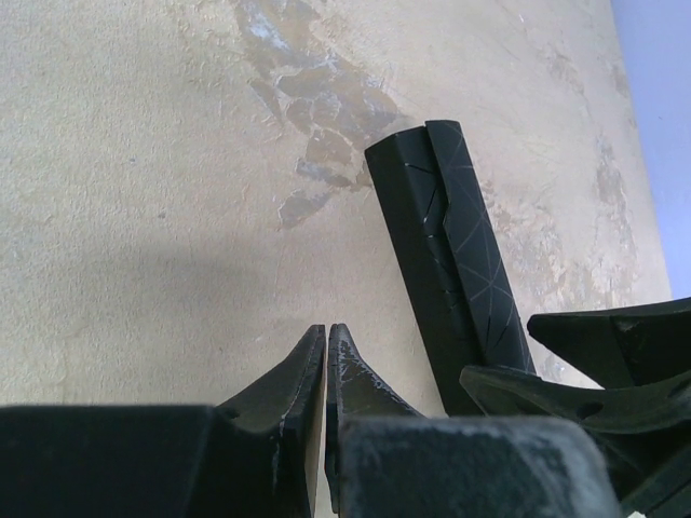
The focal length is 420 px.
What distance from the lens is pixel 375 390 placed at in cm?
8.6

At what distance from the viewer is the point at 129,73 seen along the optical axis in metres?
0.161

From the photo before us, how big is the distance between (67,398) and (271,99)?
14.9 centimetres

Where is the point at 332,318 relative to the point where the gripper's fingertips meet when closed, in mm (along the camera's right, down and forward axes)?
(-1, 2, 56)

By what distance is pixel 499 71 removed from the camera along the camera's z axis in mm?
348

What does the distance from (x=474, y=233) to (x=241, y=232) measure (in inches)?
4.71

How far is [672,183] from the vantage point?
56.6 cm

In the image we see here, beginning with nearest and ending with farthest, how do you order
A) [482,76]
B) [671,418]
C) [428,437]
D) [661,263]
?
[428,437], [671,418], [482,76], [661,263]

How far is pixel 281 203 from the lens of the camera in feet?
0.642

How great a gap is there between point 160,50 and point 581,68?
18.55 inches

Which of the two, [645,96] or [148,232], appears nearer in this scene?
[148,232]

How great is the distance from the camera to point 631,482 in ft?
0.426

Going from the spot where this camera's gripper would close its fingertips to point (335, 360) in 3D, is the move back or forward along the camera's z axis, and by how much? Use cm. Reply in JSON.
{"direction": "back", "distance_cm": 4.4}

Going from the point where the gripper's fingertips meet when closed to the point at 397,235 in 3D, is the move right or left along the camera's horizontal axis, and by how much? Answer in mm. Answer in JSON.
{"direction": "right", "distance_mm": 34}

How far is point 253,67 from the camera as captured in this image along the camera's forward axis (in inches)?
7.76

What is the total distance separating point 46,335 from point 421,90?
0.804 ft

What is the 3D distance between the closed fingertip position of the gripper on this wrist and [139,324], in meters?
0.068

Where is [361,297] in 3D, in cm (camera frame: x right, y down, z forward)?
(0.5, 1.8, 21.7)

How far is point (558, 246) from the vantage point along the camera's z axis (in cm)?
36.6

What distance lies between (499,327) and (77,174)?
0.201 meters

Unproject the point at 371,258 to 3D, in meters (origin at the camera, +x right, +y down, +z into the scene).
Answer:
(0.011, -0.002, 0.226)

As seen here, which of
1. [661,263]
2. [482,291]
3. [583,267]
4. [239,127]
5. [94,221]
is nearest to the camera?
[94,221]

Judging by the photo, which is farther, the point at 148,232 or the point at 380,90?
the point at 380,90

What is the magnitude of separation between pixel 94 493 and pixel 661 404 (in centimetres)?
13.2

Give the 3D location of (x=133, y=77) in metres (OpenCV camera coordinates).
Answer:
(-0.085, -0.072, 0.162)

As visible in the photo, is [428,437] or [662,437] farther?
[662,437]

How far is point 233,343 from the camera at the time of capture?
0.562ft
